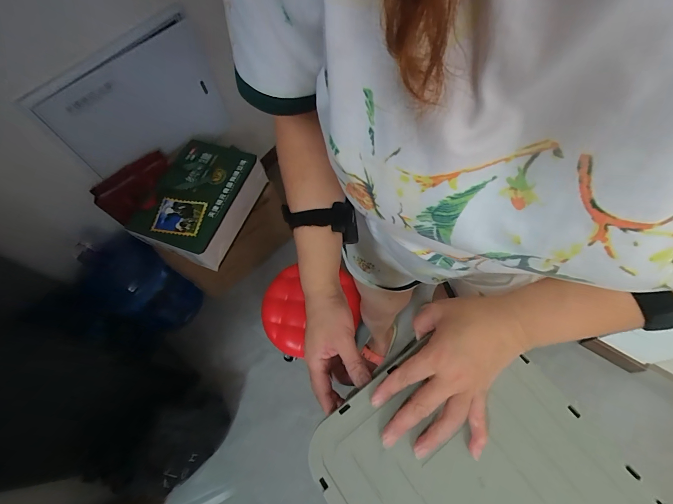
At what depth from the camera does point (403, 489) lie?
293 millimetres

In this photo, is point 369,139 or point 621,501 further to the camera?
point 621,501

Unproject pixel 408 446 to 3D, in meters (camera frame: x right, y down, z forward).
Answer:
(0.068, 0.184, 0.306)

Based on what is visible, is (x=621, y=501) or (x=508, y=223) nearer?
(x=508, y=223)

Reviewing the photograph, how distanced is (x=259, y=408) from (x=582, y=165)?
1225 mm

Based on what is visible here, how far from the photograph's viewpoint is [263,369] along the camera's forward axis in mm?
1221

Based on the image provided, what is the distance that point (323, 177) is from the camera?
0.375 meters

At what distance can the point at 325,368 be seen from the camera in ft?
1.203

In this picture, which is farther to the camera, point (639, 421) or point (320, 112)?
point (639, 421)

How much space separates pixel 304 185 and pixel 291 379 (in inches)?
39.66

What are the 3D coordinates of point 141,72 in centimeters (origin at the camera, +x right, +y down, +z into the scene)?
(-53.6, -49.4, 89.2)

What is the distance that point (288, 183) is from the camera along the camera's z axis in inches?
14.79

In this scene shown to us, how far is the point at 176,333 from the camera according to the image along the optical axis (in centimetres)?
117.4

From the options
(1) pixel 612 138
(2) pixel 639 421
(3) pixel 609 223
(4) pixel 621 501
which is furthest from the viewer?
(2) pixel 639 421

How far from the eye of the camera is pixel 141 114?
0.956 meters

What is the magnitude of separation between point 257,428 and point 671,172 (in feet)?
4.092

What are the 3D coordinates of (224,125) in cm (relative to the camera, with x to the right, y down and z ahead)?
(-40.3, -45.4, 116.0)

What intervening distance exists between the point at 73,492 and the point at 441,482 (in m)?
1.038

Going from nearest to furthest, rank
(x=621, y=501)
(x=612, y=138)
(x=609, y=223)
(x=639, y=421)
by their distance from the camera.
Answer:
1. (x=612, y=138)
2. (x=609, y=223)
3. (x=621, y=501)
4. (x=639, y=421)

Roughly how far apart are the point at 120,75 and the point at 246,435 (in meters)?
1.148

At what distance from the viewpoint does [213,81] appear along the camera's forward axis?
3.545 ft

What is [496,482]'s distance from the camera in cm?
29.5
